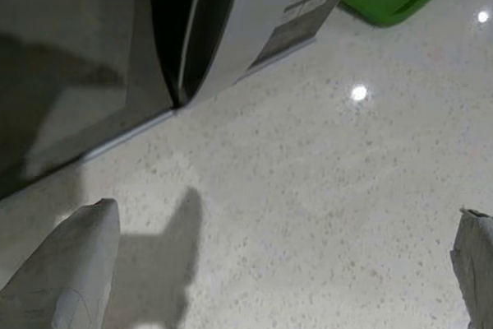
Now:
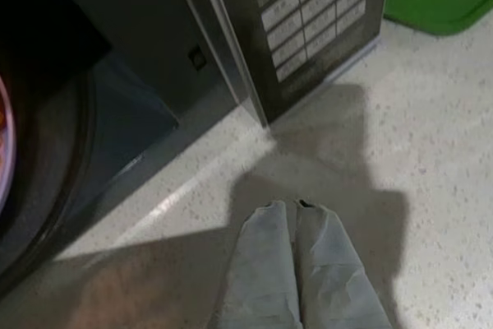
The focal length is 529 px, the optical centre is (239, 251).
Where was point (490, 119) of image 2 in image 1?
[418, 103]
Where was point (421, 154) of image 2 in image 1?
[367, 126]
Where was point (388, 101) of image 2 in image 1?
[336, 76]
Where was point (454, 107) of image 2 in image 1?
[390, 89]
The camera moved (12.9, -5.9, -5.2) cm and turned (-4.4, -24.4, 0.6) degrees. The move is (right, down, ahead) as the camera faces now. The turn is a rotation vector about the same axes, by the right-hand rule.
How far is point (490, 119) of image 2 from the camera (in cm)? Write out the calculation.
In image 1: (418, 103)
Lens distortion: small
Without the rotation = (418, 103) rotated by (4.4, 24.4, -0.6) degrees = (743, 1)
Disparity in x = 743 - 490 = 253 px
Pixels from centre = 743 - 239 = 504 px
Depth = (focal length × move right - pixels from centre × move ahead) / disparity = (529 × 12.9 - 504 × (-5.2)) / 253 = (6824.1 - (-2620.8)) / 253 = 9444.9 / 253 = 37.3 cm
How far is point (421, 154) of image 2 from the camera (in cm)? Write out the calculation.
In image 1: (367, 126)
Lens distortion: small
Without the rotation = (367, 126) rotated by (4.4, 24.4, -0.6) degrees = (658, 43)
Disparity in x = 658 - 421 = 237 px
Pixels from centre = 658 - 239 = 419 px
Depth = (focal length × move right - pixels from centre × move ahead) / disparity = (529 × 12.9 - 419 × (-5.2)) / 237 = (6824.1 - (-2178.8)) / 237 = 9002.9 / 237 = 38.0 cm
